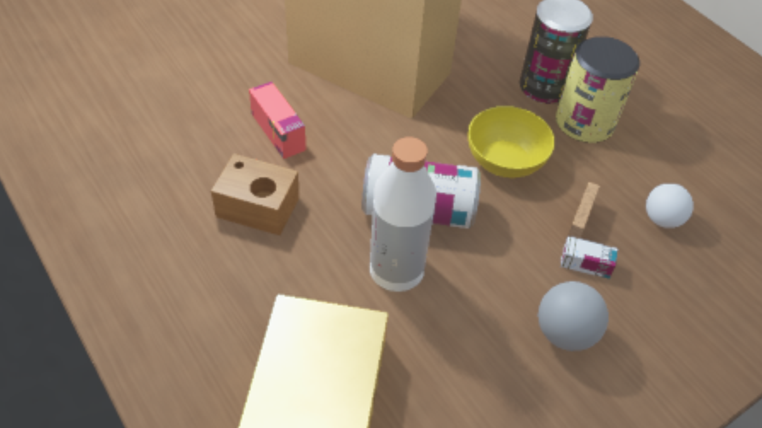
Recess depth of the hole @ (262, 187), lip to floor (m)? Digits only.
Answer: 0.024
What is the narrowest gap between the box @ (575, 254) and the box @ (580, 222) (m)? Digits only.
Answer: 0.011
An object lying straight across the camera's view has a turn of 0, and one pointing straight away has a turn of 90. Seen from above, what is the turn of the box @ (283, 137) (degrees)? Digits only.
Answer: 58
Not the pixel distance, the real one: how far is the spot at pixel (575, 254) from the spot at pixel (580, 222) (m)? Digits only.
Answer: 0.041
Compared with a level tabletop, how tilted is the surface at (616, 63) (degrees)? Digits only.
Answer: 0
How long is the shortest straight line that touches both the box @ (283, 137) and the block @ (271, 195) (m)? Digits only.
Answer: 0.047
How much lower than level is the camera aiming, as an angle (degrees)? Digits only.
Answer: 51
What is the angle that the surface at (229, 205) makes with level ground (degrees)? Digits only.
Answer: 89
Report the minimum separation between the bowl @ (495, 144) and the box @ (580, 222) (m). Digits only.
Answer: 0.052
